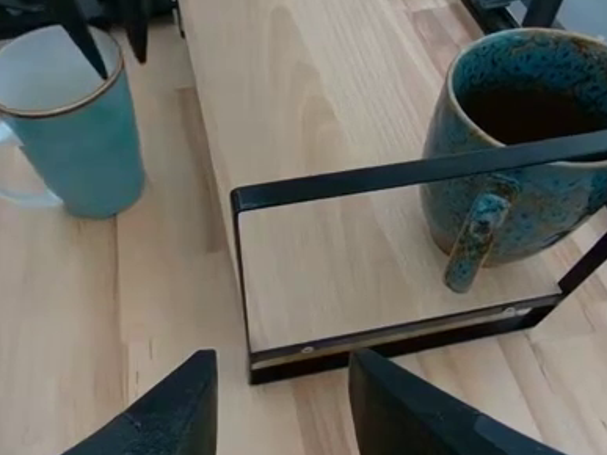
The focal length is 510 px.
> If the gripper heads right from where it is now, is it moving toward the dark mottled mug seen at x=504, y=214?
yep
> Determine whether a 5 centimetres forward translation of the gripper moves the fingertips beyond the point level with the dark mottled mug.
nope
